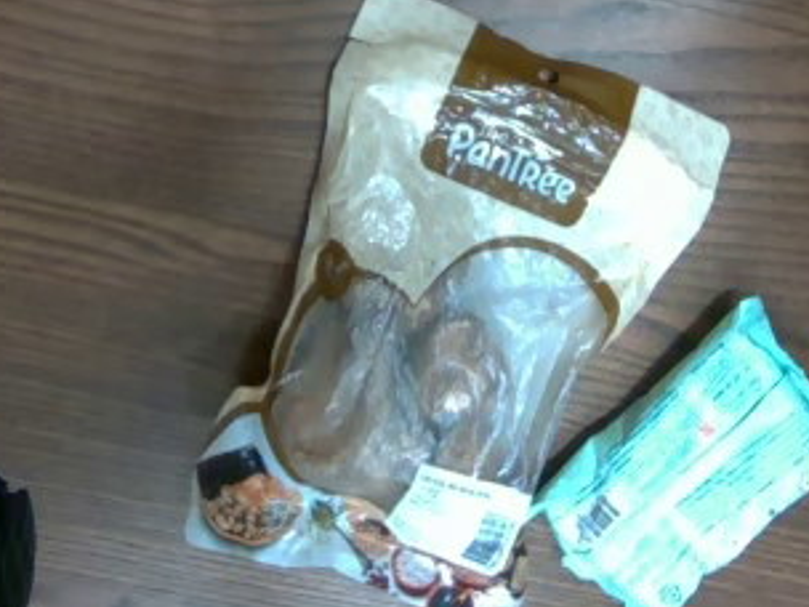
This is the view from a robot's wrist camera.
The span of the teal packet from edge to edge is 8 centimeters.
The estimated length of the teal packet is 12 centimeters.
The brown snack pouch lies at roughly 33 centimeters from the camera.
